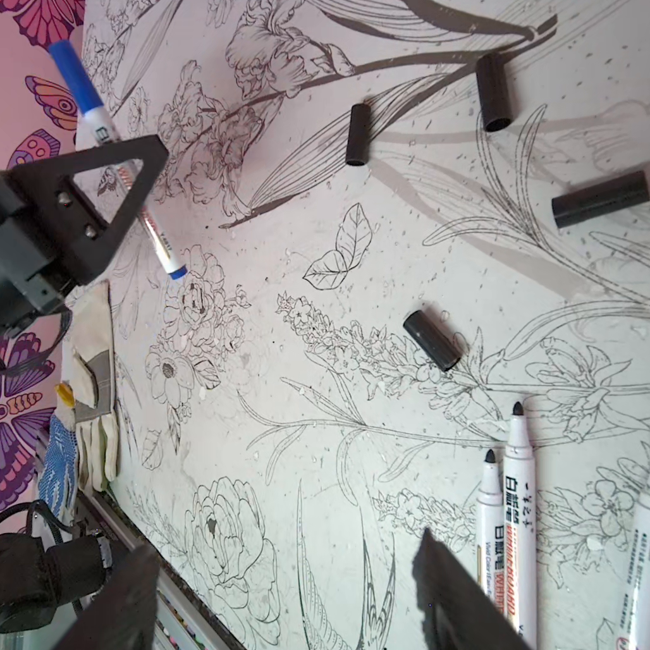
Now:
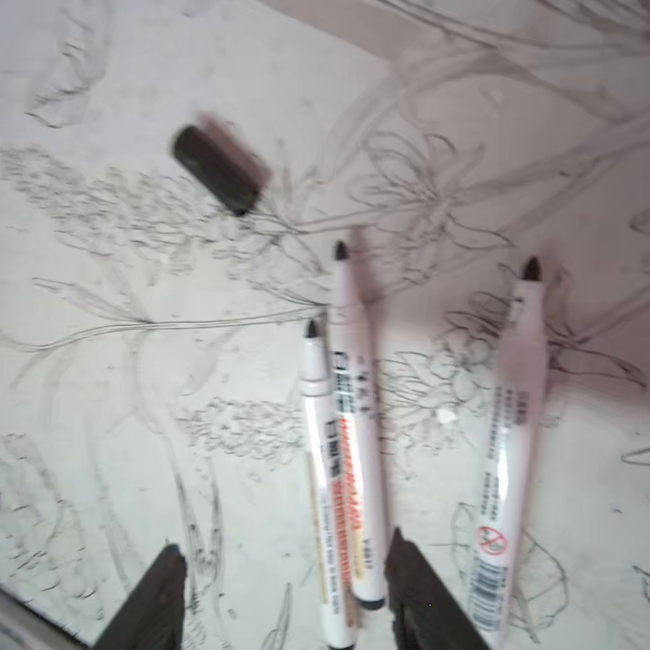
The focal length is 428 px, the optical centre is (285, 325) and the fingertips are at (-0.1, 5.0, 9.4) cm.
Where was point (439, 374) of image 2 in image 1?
[589, 510]
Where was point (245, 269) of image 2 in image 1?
[442, 404]
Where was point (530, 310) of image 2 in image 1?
out of view
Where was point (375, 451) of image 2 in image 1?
[533, 558]
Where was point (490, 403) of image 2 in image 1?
[631, 542]
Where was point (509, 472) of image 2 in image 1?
[644, 599]
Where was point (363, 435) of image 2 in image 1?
[524, 543]
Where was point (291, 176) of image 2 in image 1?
[484, 351]
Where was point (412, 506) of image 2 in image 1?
[561, 611]
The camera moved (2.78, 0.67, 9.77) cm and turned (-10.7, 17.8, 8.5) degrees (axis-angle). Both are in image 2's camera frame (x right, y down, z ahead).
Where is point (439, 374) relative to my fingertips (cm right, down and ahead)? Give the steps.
Same point in image 1: (589, 510)
Lens distortion: small, but non-square pixels can throw off triangulation
Estimated depth ≈ 14.2 cm
Right of the camera = (x − centre x) × depth ÷ focal length = (439 − 285) × 14.2 ÷ 428 = 5.1 cm
Down from the camera = (y − centre y) × depth ÷ focal length = (374 − 325) × 14.2 ÷ 428 = 1.6 cm
Offset = (right, down, depth) − fingertips = (5.1, 1.6, 14.2) − (-0.1, 5.0, 9.4) = (5.2, -3.4, 4.8) cm
Between the fingers? no
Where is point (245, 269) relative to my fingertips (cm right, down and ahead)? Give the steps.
Same point in image 1: (442, 404)
Lens distortion: small
Corrected for the turn = (442, 404) rotated by (10.7, -17.8, -8.5) degrees = (305, 308)
Parallax in x = 305 − 245 = 60 px
Pixels from centre = 305 − 285 = 20 px
Depth = (focal length × move right − pixels from centre × move ahead) ÷ parallax = (428 × 2.78 − 20 × 9.77) ÷ 60 = (1189.84 − 195.4) ÷ 60 = 994.44 ÷ 60 = 16.6 cm
Right of the camera ≈ -1.6 cm
Down from the camera ≈ -2.0 cm
Offset = (right, down, depth) − fingertips = (-1.6, -2.0, 16.6) − (-0.1, 5.0, 9.4) = (-1.5, -7.0, 7.2) cm
Between the fingers? no
